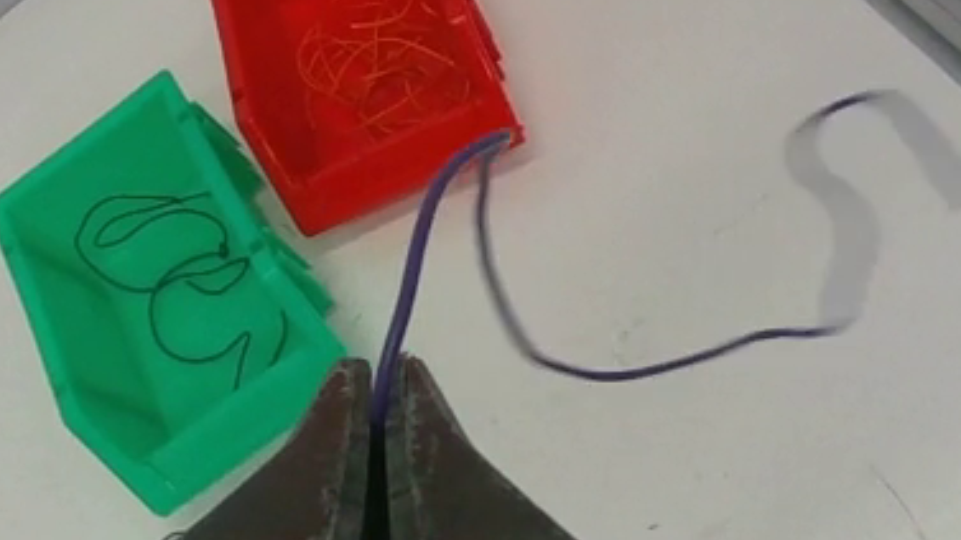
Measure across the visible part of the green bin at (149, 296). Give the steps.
Physical size ≈ 12.6 cm
Edge pixels: (43, 370), (272, 227)
Size in the image = √((272 − 43)² + (370 − 227)²) = 270 px
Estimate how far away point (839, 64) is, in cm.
50.5
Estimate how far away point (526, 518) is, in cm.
9.3
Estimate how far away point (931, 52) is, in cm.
50.3
